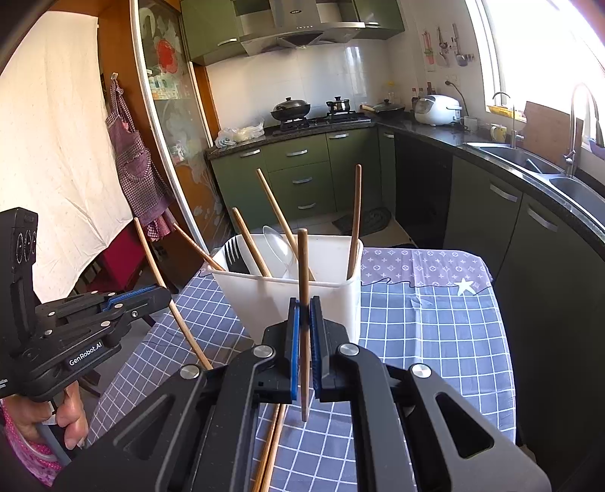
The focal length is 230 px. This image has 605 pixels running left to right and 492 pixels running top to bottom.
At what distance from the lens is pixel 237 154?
1.558 metres

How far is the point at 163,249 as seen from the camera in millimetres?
1392

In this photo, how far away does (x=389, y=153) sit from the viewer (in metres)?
1.446

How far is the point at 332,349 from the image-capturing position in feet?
0.271

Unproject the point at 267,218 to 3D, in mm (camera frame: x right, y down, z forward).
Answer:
(-275, -255, 1898)

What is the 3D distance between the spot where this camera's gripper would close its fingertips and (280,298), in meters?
0.073

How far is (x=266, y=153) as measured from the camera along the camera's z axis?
62.13 inches

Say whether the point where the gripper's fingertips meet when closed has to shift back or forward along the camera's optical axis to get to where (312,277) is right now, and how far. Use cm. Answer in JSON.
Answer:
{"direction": "forward", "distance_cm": 11.1}

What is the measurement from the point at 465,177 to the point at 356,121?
1.054 metres

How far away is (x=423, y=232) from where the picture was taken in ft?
4.126

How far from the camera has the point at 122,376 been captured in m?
0.278

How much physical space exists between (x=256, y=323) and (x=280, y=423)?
12.5cm

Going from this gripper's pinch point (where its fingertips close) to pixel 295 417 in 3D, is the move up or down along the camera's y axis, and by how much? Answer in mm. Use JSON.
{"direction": "down", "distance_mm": 157}

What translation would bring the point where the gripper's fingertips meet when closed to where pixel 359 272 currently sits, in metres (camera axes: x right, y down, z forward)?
(0.047, -0.018, 0.055)

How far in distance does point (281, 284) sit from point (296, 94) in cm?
212.1

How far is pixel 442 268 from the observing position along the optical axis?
1.168ft

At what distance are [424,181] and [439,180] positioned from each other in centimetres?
15.8

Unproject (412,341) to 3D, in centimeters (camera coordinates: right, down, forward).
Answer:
(14.8, 12.1, 26.5)

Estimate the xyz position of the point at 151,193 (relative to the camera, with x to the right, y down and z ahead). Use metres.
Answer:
(-0.811, -0.307, 1.050)

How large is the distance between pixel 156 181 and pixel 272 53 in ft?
5.072

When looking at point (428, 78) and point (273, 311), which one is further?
point (428, 78)

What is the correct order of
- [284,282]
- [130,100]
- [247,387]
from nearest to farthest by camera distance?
[247,387], [284,282], [130,100]

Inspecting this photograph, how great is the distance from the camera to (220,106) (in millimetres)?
1757

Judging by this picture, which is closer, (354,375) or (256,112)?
(354,375)

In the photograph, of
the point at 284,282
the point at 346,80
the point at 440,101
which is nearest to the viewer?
the point at 284,282

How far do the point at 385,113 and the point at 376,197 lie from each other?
72.5cm

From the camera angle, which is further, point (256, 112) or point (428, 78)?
point (256, 112)
